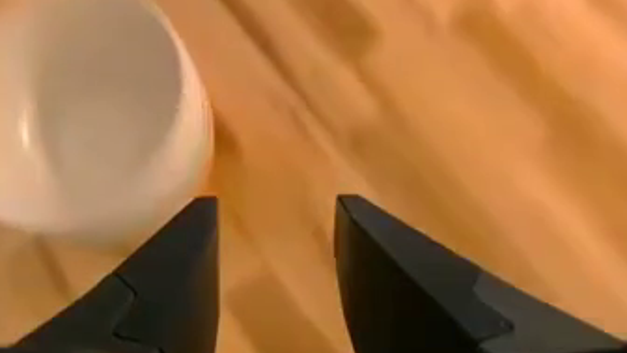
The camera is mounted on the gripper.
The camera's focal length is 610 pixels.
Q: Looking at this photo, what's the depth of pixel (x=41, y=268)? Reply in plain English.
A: Relative to the camera, pixel (x=41, y=268) sits at a depth of 444mm.
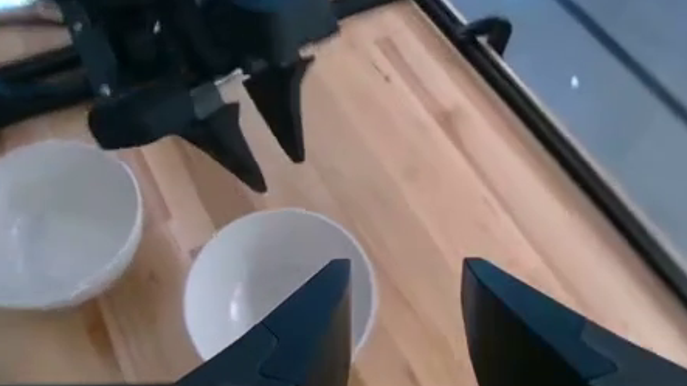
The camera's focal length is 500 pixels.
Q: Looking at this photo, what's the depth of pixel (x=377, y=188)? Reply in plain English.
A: Relative to the camera, pixel (x=377, y=188) sits at a depth of 549mm.
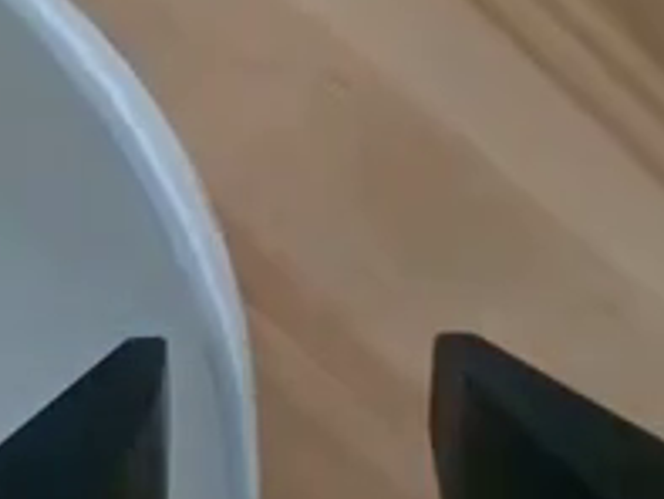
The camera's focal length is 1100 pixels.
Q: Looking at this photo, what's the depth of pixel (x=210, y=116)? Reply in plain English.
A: Relative to the camera, pixel (x=210, y=116) sits at a depth of 182mm.
